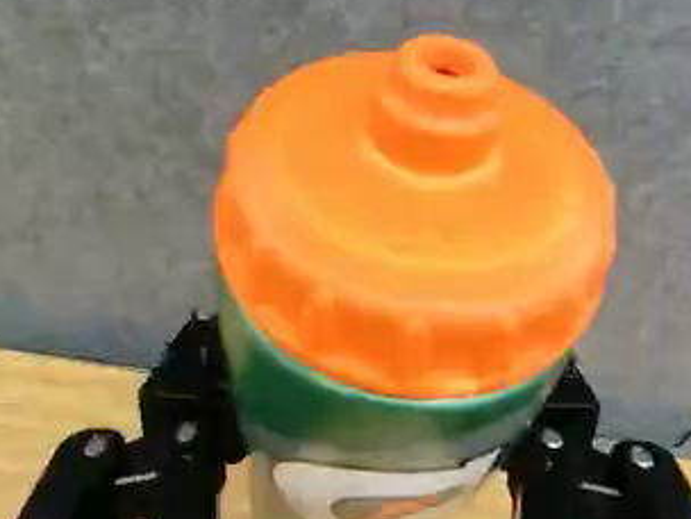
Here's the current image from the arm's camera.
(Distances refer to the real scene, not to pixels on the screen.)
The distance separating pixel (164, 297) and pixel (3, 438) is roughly 4.6 inches.
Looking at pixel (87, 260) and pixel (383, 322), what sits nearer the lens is pixel (383, 322).
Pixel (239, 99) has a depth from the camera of 9.5 inches.
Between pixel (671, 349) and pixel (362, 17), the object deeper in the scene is pixel (671, 349).
